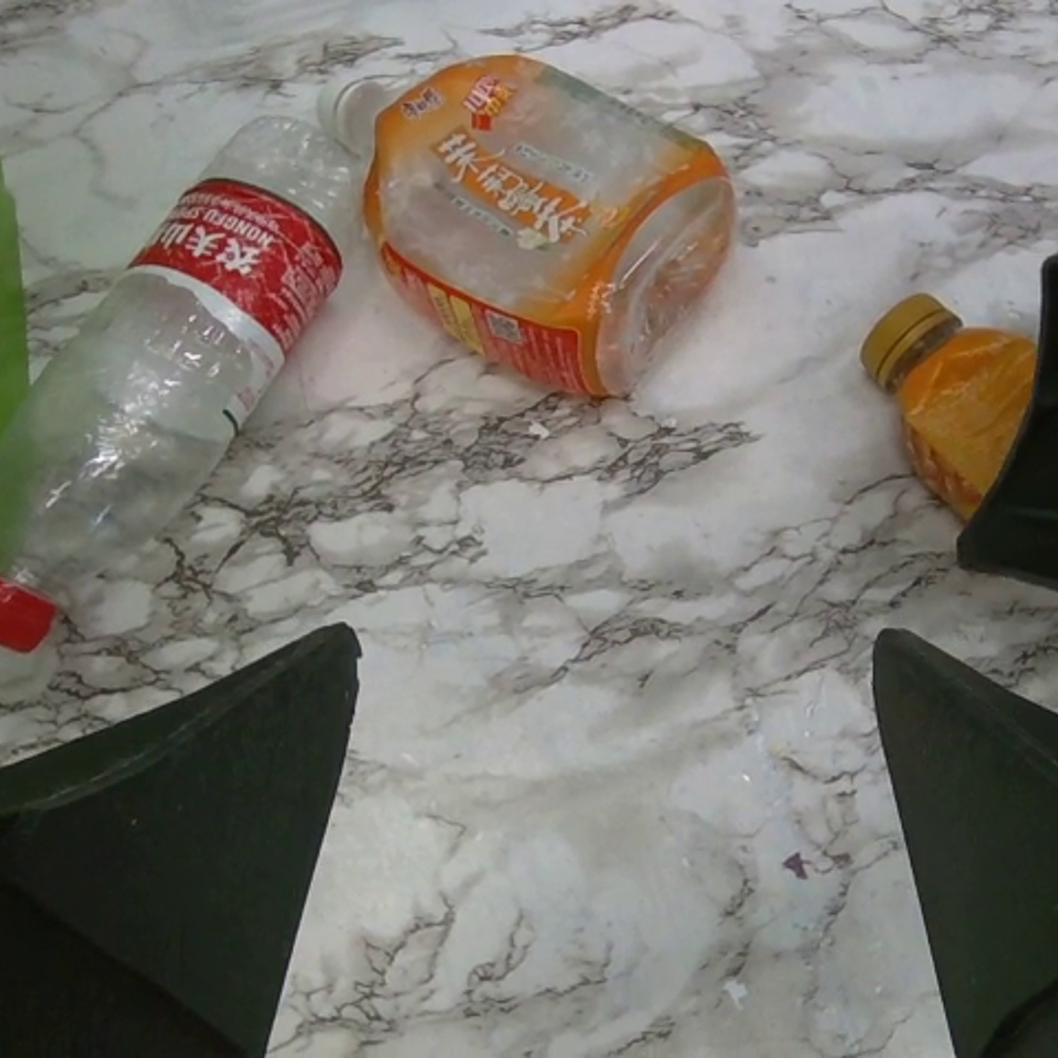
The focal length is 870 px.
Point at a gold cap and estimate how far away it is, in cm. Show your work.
Location: (913, 320)
Edge pixels: (869, 373), (938, 301)
Apparent size = √((938 - 869)² + (373 - 301)²) = 100 px
True size ≈ 4.0 cm
Distance = focal length · true size / apparent size = 870 · 4.0 / 100 = 34.8 cm
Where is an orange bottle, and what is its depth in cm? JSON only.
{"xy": [962, 380], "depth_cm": 33.2}
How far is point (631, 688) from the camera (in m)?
0.325
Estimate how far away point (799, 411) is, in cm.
37.2
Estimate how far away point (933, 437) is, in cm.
33.5
